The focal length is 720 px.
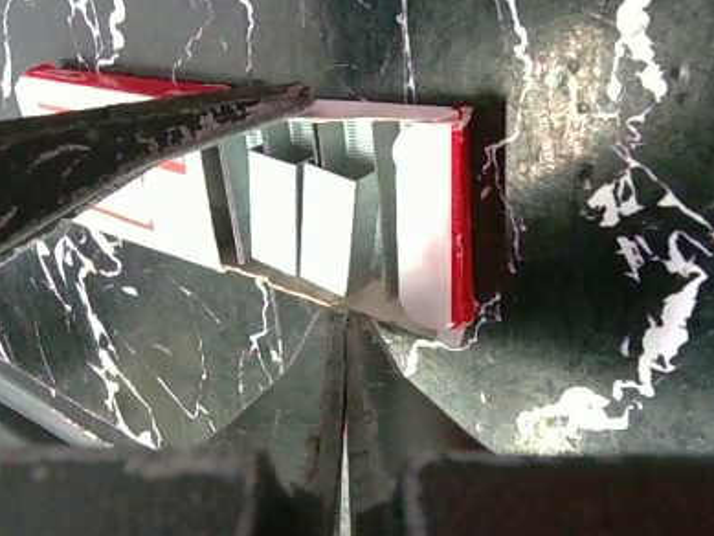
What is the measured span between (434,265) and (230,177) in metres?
0.051

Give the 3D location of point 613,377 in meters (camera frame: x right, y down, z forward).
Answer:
(0.044, 0.019, 0.125)

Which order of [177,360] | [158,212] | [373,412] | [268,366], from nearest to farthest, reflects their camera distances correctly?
[373,412]
[158,212]
[268,366]
[177,360]

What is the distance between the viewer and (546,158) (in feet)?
0.380

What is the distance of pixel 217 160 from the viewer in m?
0.151

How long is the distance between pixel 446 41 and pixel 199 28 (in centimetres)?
6.0

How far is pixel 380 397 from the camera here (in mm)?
99

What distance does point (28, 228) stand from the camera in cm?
8.4

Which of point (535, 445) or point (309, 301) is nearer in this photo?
point (535, 445)

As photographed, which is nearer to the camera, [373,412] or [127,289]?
[373,412]

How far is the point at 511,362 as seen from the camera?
137 mm

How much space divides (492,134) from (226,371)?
110mm

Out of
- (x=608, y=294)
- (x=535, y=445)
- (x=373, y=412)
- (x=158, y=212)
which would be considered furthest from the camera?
(x=158, y=212)

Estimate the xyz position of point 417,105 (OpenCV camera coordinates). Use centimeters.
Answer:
(1.0, -2.8, 12.3)

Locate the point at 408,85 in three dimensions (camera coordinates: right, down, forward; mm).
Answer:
(9, -32, 126)

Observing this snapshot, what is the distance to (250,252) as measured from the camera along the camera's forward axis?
0.513ft

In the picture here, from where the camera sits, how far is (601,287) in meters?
0.119

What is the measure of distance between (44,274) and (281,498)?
0.744ft

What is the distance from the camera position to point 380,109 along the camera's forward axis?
0.127 meters

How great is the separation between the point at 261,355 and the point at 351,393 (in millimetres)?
88

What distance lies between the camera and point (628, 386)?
0.406 feet

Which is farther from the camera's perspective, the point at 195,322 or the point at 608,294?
the point at 195,322

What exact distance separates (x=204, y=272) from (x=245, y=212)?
0.127 feet
